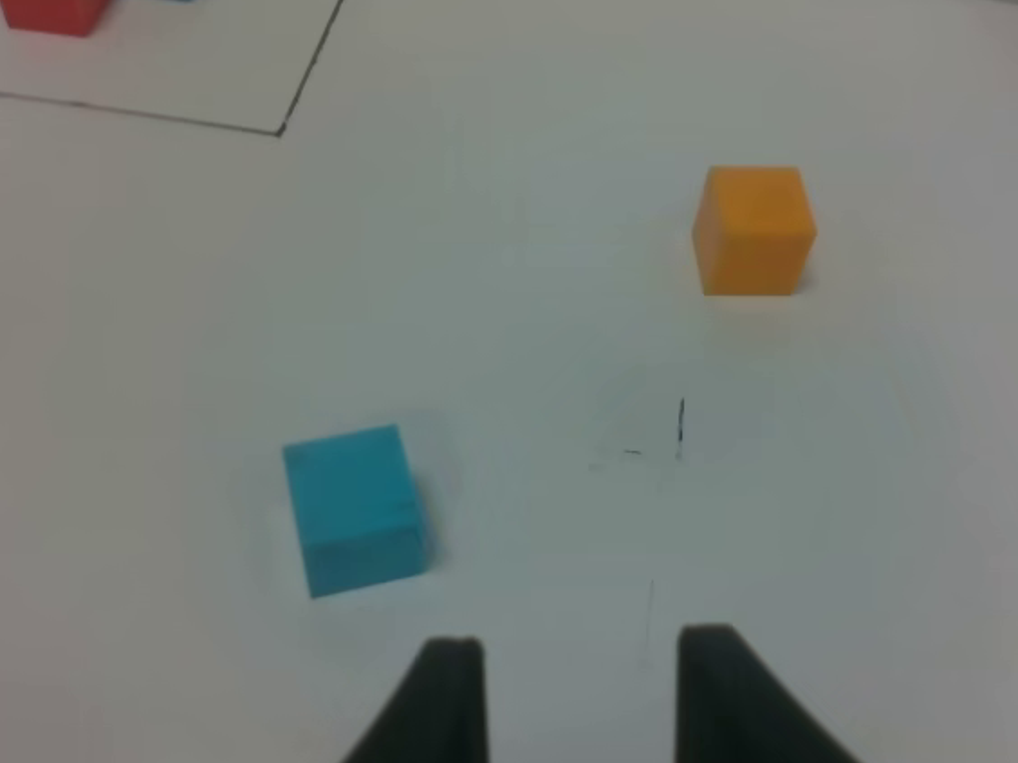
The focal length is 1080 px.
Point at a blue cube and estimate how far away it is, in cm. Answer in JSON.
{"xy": [354, 507], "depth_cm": 36.0}
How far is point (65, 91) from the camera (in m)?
0.54
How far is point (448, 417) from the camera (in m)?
0.43
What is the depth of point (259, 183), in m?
0.51
